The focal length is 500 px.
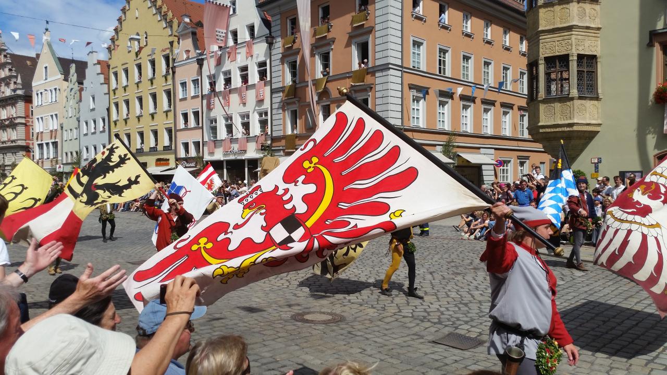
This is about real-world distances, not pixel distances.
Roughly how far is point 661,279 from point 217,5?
33549 millimetres

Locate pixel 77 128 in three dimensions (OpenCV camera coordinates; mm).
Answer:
(-28308, -6522, 55781)

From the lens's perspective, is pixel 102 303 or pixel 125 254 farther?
pixel 125 254

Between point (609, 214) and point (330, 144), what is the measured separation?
400 cm

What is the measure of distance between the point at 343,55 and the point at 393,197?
2718 cm

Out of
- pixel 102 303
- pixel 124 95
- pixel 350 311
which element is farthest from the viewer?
pixel 124 95

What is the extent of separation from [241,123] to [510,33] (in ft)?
65.8

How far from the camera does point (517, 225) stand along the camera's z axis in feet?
11.8

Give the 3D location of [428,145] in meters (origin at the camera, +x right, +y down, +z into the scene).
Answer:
(5.48, -2.40, 29.05)

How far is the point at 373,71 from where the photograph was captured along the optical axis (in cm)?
2773

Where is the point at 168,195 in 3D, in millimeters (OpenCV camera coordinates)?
(-2998, 142, 9125)

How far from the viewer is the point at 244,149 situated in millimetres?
35500

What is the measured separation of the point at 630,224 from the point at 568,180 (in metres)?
4.68

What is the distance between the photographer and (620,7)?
1998cm

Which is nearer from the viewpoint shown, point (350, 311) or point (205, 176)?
point (350, 311)

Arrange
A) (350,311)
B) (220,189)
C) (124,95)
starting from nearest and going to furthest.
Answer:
(350,311) → (220,189) → (124,95)

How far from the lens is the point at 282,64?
32781 mm

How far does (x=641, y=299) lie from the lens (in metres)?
8.05

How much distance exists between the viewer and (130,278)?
3.51 metres

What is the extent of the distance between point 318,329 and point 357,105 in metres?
3.85

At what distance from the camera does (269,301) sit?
26.9 feet

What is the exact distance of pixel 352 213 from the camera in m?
3.27

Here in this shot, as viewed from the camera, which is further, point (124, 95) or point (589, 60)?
point (124, 95)
